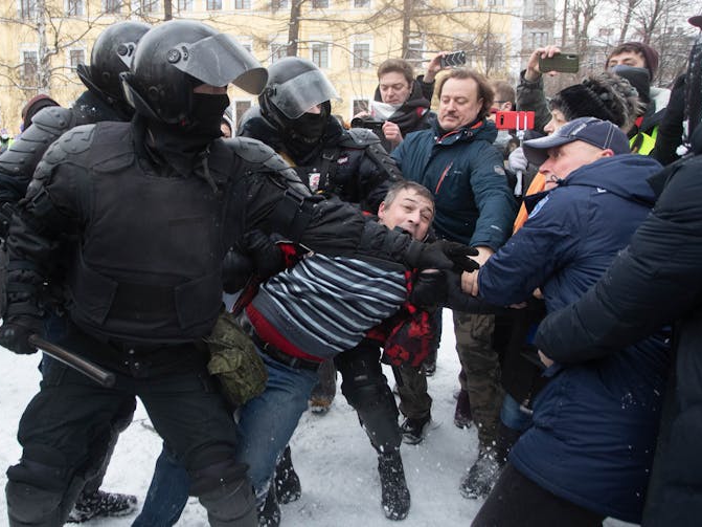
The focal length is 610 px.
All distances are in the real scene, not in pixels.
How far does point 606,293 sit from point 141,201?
136 centimetres

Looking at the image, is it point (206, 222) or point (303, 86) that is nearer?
point (206, 222)

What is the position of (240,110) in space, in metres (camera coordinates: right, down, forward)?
(-4.72, -6.51, 25.98)

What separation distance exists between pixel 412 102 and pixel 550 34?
77.1 ft

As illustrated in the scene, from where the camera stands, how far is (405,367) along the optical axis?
2.88m

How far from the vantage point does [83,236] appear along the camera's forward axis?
197 centimetres

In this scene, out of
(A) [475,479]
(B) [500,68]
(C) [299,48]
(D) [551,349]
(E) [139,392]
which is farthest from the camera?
(B) [500,68]

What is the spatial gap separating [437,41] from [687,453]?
17.3 metres

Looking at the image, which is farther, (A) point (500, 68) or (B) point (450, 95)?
(A) point (500, 68)

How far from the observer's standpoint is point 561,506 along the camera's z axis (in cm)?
165

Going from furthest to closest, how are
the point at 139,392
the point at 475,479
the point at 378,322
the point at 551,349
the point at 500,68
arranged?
the point at 500,68
the point at 475,479
the point at 378,322
the point at 139,392
the point at 551,349

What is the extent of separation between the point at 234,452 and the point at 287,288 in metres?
0.67

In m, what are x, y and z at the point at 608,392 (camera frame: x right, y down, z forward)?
(0.71, 0.35, 1.66)

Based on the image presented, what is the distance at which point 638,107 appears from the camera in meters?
2.63

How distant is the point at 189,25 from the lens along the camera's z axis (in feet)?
6.51

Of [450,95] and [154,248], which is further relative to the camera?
[450,95]

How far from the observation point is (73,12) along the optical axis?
14450 mm

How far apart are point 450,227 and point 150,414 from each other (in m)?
1.90

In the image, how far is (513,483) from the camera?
176 cm

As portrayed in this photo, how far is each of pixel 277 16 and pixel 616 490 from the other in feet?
80.8

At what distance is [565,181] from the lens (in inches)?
75.6

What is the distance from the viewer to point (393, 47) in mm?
23739

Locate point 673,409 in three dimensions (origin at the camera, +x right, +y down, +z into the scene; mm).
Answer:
(767, 346, 1431)
